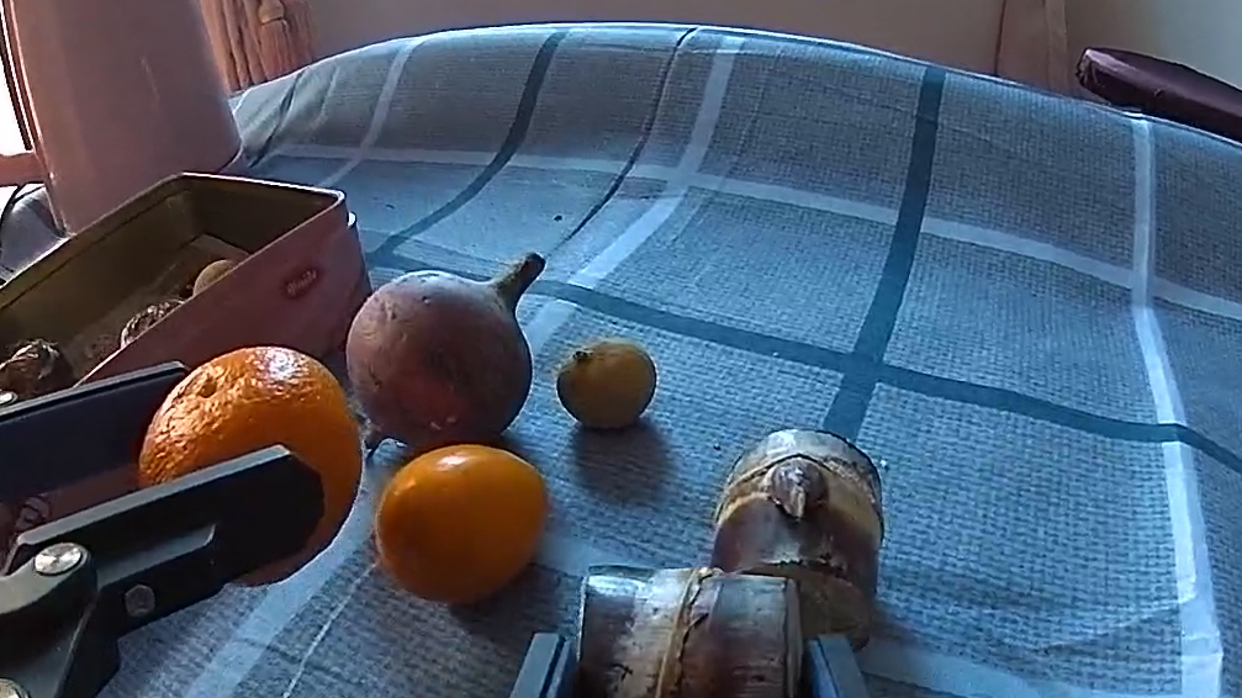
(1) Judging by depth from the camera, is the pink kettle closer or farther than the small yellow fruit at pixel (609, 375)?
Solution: farther
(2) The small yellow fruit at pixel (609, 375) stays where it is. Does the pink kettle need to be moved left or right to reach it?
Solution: right
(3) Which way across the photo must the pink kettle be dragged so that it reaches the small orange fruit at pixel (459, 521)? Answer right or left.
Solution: right
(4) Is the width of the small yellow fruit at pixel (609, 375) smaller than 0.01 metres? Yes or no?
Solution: No
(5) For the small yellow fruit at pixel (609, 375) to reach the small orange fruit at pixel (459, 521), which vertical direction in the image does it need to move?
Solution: down
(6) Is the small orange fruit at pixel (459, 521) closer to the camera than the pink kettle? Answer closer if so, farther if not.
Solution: closer
